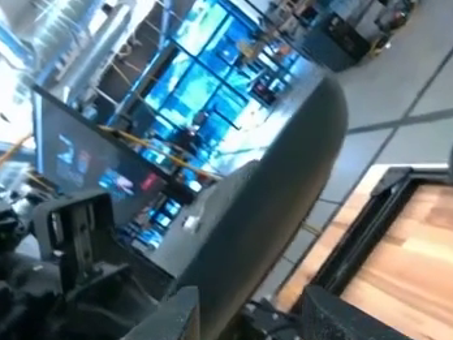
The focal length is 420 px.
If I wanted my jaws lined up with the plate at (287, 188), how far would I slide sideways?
Right: 1.4 cm.

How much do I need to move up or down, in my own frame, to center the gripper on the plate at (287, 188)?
Up: 1.7 cm.

